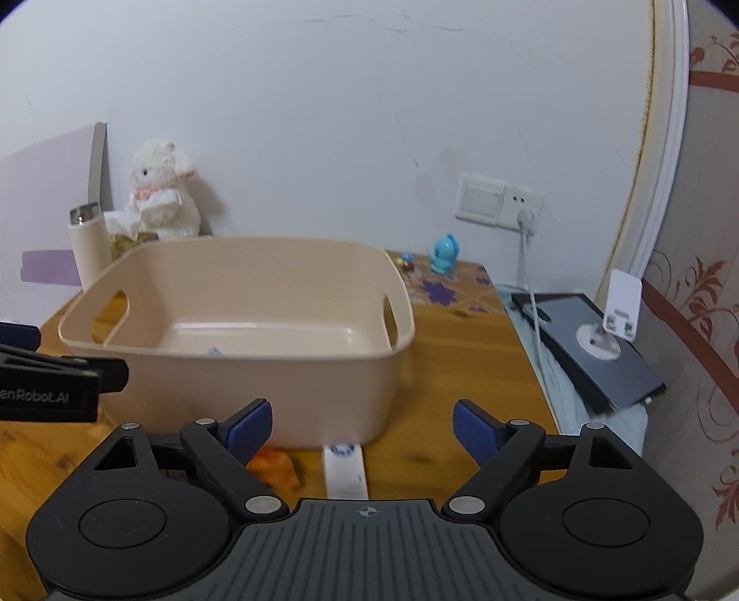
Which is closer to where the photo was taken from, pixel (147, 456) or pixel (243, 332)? pixel (147, 456)
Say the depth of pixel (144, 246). 33.1 cm
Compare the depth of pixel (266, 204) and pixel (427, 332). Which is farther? pixel (266, 204)
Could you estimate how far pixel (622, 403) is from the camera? 42.4 cm
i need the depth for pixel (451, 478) 27.5 cm
